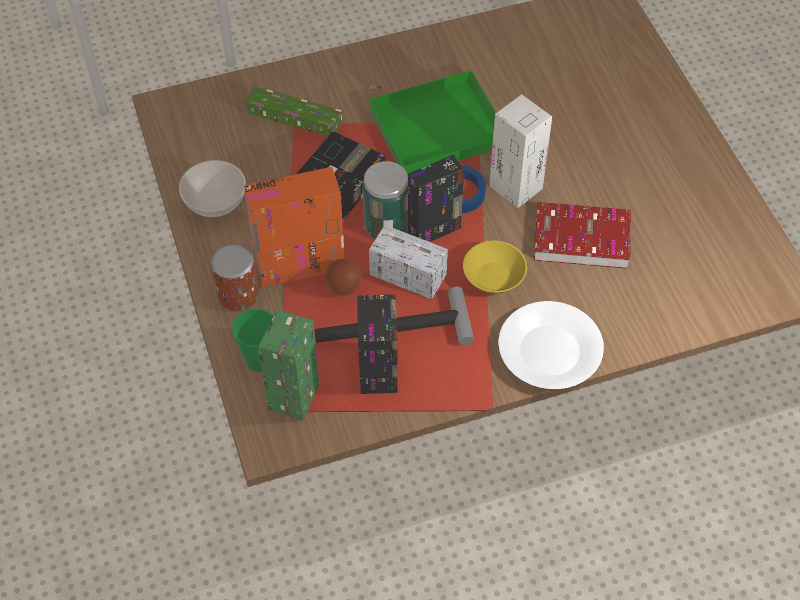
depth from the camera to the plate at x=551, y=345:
2.34 metres
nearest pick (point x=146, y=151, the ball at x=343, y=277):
The ball at x=343, y=277
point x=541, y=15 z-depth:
2.82 metres
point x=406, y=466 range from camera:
2.99 metres
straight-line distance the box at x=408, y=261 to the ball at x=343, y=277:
0.12 metres
